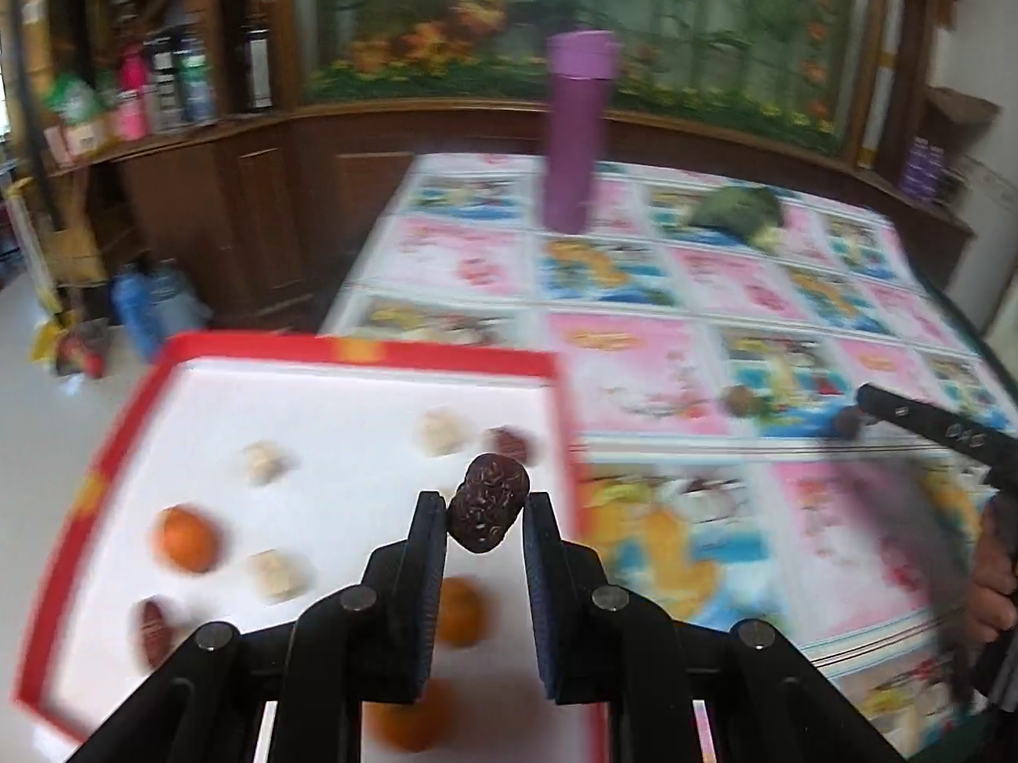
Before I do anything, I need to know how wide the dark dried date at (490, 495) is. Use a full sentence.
The real-world width of the dark dried date at (490, 495) is close to 16 mm.
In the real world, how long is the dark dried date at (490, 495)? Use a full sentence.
Physically, the dark dried date at (490, 495) is about 26 mm in length.
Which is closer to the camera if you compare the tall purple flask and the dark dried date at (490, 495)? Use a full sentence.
Of the tall purple flask and the dark dried date at (490, 495), the shallower in depth is the dark dried date.
